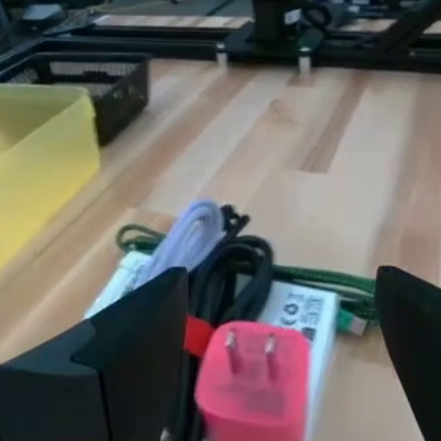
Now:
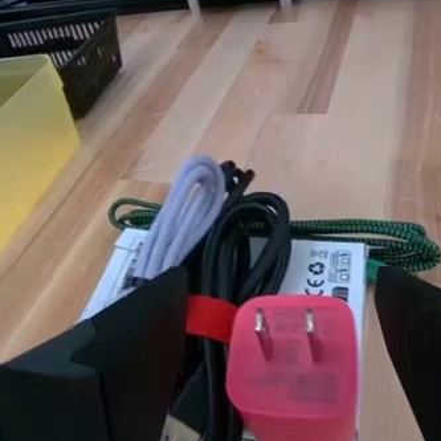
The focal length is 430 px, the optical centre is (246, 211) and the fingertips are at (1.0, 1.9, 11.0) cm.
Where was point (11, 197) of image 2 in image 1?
[30, 208]
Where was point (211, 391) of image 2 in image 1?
[183, 397]
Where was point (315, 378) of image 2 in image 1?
[269, 392]
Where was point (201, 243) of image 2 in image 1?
[194, 271]
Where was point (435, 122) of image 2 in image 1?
[421, 198]
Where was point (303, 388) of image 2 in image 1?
[258, 400]
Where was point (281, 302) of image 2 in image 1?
[252, 328]
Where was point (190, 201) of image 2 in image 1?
[189, 235]
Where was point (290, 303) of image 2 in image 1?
[260, 330]
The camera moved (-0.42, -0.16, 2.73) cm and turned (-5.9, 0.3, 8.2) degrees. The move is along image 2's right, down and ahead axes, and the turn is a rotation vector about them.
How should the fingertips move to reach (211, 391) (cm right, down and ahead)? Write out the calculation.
Match in image 1: (183, 397)
Lens distortion: small
Corrected for the turn = (183, 397) rotated by (5.9, -0.3, -8.2) degrees = (206, 354)
Disparity in y = 354 - 391 = -37 px
Pixels from centre = 354 - 211 = 143 px
Depth = (focal length * move down - pixels from centre * move ahead) / disparity = (430 * (-0.16) - 143 * 2.73) / (-37) = (-68.8 - 390.39) / (-37) = -459.19 / (-37) = 12.4 cm
Right of the camera = (x - centre x) * depth / focal length = (211 - 246) * 12.4 / 430 = -1.0 cm
Down from the camera = (y - centre y) * depth / focal length = (391 - 211) * 12.4 / 430 = 5.2 cm
From the fingertips = (right, down, depth) - fingertips = (-1.0, 5.2, 12.4) - (1.0, 1.9, 11.0) = (-2.0, 3.3, 1.4) cm
Would the fingertips close on that exact spot? no
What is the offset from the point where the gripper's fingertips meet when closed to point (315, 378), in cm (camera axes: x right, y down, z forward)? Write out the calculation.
Match in image 1: (269, 392)
Lens distortion: small
Corrected for the turn = (269, 392) rotated by (5.9, -0.3, -8.2) degrees = (288, 337)
Disparity in y = 337 - 378 = -41 px
Pixels from centre = 337 - 211 = 126 px
Depth = (focal length * move down - pixels from centre * move ahead) / disparity = (430 * (-0.16) - 126 * 2.73) / (-41) = (-68.8 - 343.98) / (-41) = -412.78 / (-41) = 10.1 cm
Right of the camera = (x - centre x) * depth / focal length = (315 - 246) * 10.1 / 430 = 1.6 cm
Down from the camera = (y - centre y) * depth / focal length = (378 - 211) * 10.1 / 430 = 3.9 cm
From the fingertips = (right, down, depth) - fingertips = (1.6, 3.9, 10.1) - (1.0, 1.9, 11.0) = (0.6, 2.0, -0.9) cm
Would the fingertips close on that exact spot? maybe
